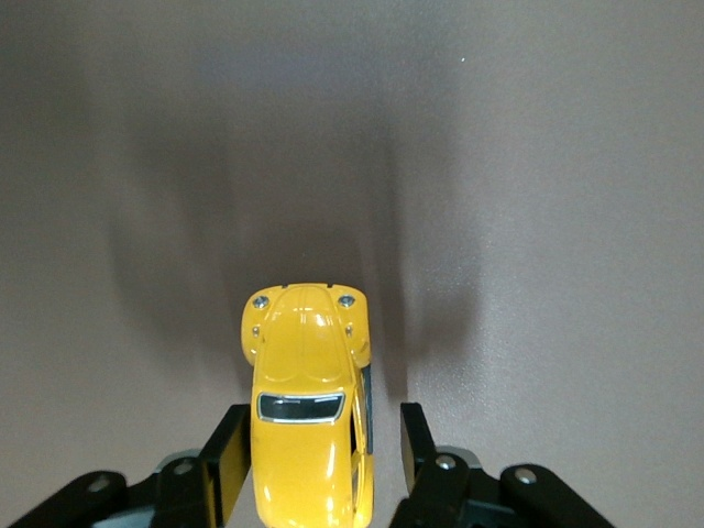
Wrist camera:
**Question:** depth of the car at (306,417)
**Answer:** 13.0 cm

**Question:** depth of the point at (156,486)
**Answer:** 10.8 cm

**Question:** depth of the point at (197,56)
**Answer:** 15.8 cm

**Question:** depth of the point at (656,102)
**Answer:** 15.0 cm

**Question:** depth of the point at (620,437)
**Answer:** 16.7 cm

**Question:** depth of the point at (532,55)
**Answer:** 15.0 cm

